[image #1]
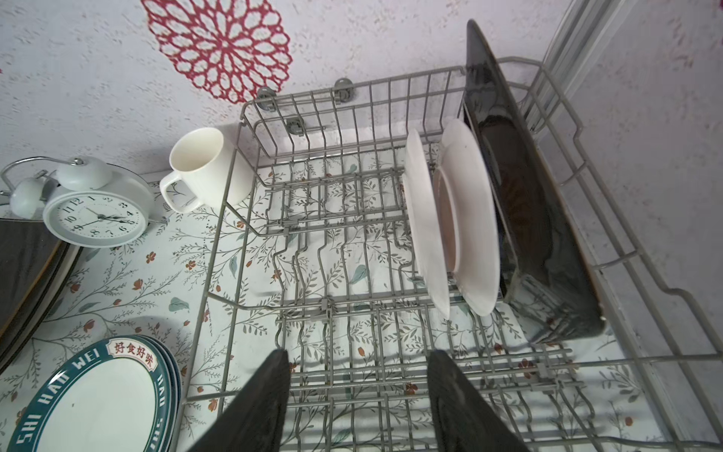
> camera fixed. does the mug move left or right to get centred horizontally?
Right
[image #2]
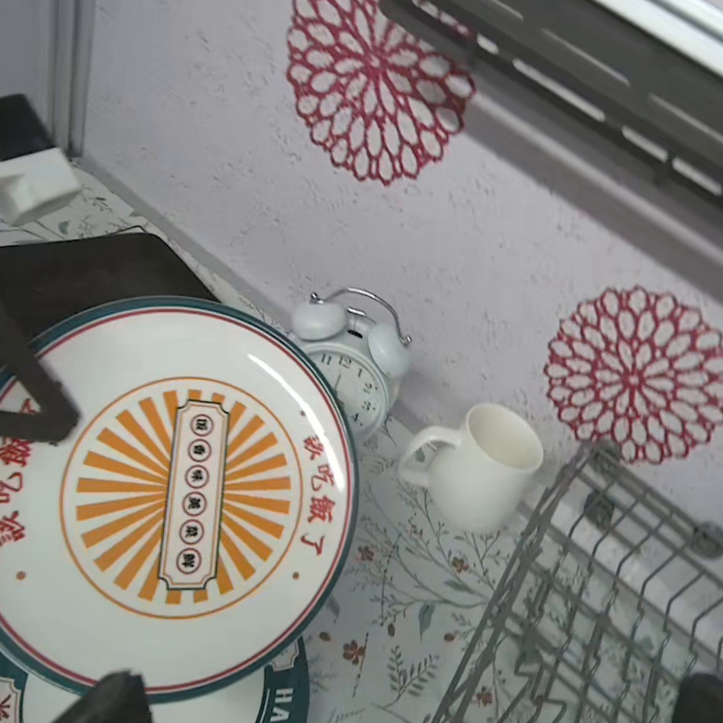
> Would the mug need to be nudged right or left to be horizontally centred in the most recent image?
Left
